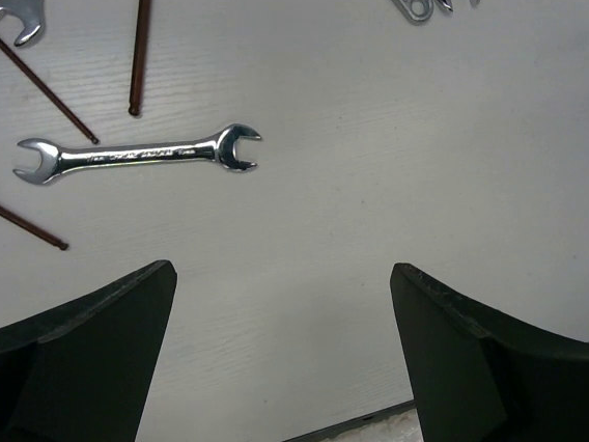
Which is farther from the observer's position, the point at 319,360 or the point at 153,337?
the point at 319,360

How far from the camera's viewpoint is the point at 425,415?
0.11 m

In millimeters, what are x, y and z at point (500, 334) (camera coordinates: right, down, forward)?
(41, 23, 80)

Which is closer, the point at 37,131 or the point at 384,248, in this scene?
the point at 37,131

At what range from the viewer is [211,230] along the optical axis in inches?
12.94

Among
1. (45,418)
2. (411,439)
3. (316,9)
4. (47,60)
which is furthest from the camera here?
(411,439)

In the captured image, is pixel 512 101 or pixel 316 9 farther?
pixel 512 101

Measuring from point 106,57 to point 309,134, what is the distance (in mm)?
166

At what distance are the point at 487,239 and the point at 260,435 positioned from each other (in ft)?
0.89

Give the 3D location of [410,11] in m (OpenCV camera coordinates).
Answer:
(0.099, -0.179, 0.344)

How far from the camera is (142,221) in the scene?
31.8 cm

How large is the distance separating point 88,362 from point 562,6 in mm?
477

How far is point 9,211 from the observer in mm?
299

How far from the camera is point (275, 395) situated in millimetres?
349

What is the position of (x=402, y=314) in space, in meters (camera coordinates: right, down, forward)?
(0.037, 0.032, 0.137)

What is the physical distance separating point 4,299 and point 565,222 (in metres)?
0.50

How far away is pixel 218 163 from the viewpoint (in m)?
0.32

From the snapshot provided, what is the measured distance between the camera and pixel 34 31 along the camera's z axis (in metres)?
0.29

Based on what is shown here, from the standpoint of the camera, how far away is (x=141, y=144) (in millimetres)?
313

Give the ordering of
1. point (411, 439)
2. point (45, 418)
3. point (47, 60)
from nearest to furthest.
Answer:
point (45, 418)
point (47, 60)
point (411, 439)

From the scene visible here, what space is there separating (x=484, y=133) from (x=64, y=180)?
35.8 cm

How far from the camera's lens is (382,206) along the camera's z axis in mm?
356

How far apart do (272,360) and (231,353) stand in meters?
0.04
